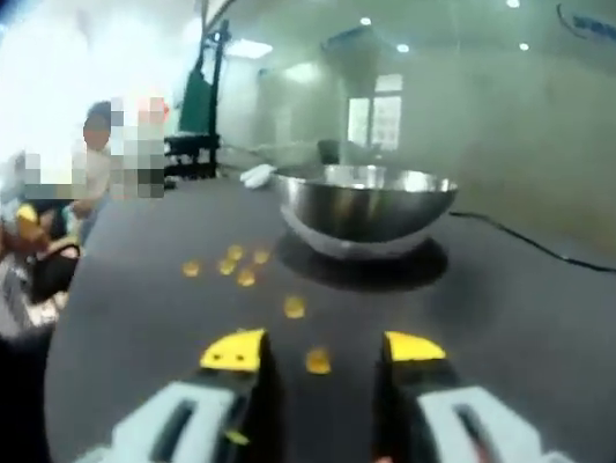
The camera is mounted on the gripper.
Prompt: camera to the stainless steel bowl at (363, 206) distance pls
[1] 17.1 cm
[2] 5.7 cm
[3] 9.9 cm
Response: [1] 17.1 cm

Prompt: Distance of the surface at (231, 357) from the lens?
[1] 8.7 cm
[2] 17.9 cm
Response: [1] 8.7 cm

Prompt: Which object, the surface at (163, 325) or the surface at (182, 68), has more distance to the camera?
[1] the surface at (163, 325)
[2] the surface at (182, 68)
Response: [2] the surface at (182, 68)

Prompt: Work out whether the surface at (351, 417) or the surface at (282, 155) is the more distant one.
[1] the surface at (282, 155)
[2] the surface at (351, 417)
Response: [1] the surface at (282, 155)

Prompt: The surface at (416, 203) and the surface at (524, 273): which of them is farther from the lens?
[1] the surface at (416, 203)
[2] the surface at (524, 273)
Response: [2] the surface at (524, 273)

